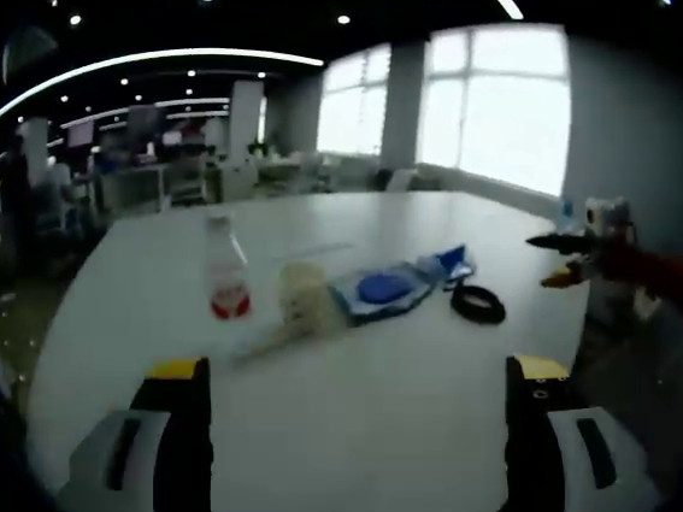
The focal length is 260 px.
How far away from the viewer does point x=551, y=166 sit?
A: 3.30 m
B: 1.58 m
B
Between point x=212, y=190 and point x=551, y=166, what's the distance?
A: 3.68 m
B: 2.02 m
A
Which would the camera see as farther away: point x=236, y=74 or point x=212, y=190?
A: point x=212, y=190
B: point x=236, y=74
B
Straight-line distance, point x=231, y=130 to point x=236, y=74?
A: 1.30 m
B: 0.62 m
A
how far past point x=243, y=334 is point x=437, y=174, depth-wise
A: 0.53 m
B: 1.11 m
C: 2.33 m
C
